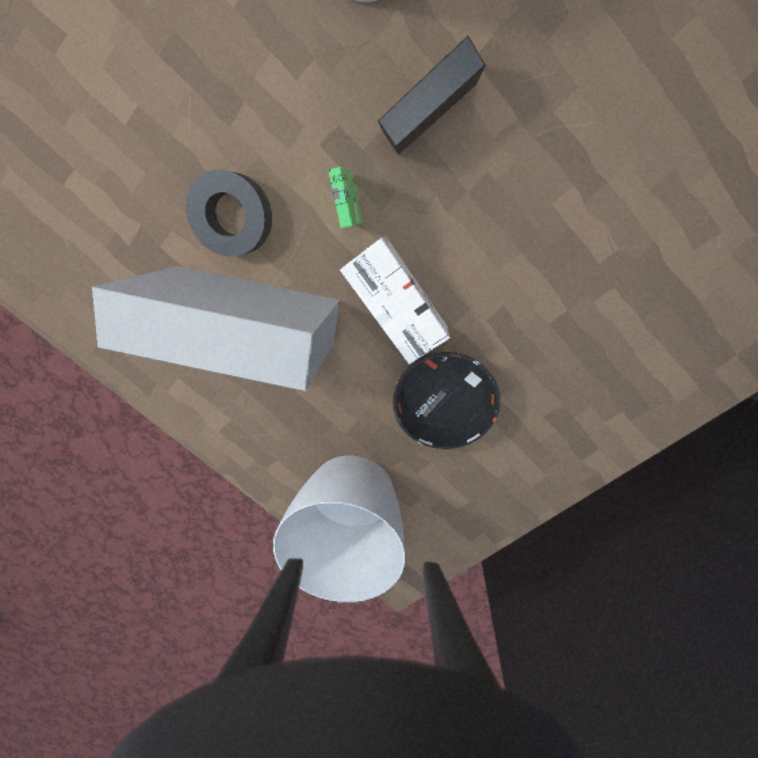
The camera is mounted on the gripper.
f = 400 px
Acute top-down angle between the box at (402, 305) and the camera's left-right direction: 54 degrees
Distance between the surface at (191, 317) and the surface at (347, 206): 12.5 cm
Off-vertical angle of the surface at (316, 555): 8 degrees
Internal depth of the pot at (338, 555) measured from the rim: 8.2 cm
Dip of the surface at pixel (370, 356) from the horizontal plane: 0 degrees
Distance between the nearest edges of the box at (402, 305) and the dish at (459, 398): 0.7 cm
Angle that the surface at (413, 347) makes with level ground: 0 degrees
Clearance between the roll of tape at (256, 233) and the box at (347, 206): 6.3 cm
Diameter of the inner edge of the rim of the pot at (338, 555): 11.4 cm
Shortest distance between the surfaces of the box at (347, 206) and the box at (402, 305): 1.8 cm
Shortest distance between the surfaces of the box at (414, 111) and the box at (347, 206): 3.5 cm
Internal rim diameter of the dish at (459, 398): 8.9 cm
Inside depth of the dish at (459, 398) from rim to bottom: 2.2 cm
